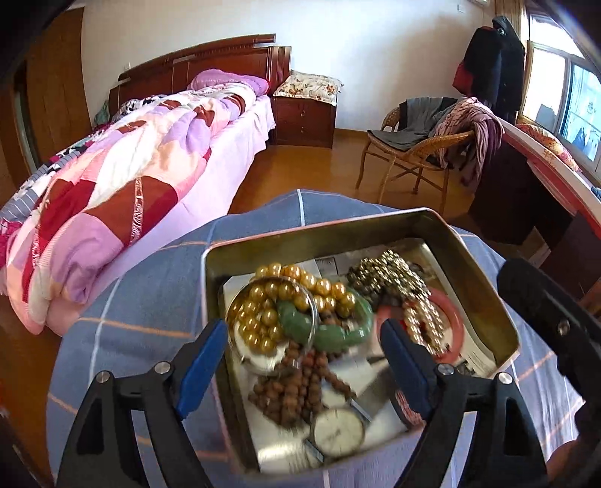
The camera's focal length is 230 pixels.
Depth estimate for the spot at pixel <155, 348>, please. 139 millimeters
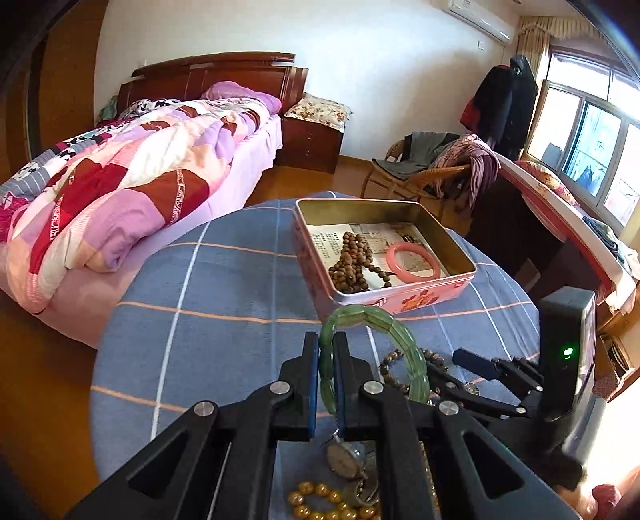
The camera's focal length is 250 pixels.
Depth estimate for the spot at pixel <331, 351>, please. 109 millimeters
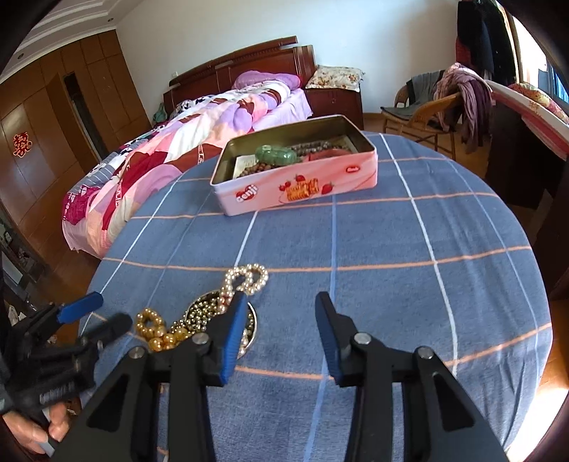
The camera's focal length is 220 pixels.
Depth estimate for the spot at pixel <287, 117>, please. 1369 millimeters
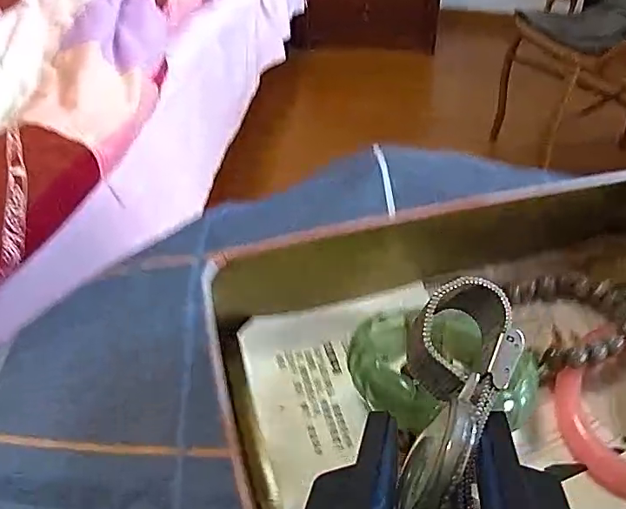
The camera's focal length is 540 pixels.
Depth estimate for the spot at pixel <151, 387>, please. 197 millimeters
